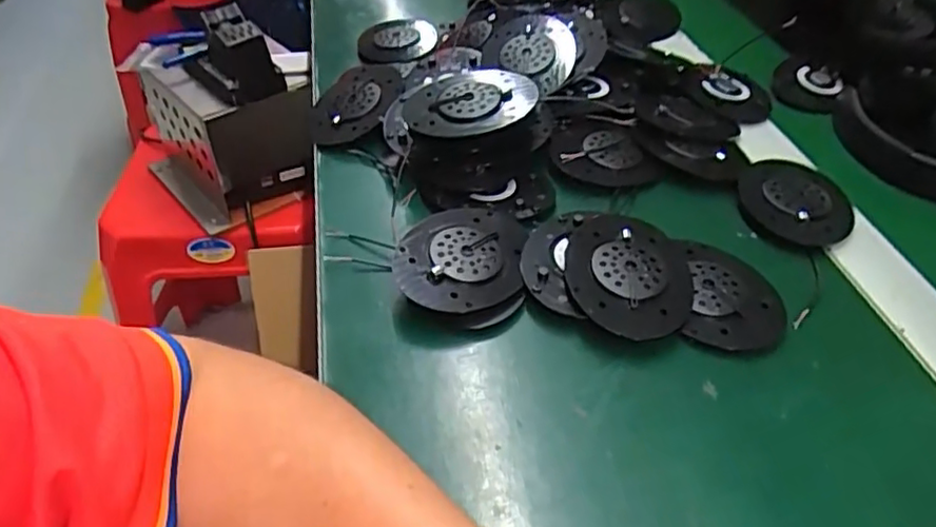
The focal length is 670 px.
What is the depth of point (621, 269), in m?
0.360
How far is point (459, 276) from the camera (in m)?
0.367
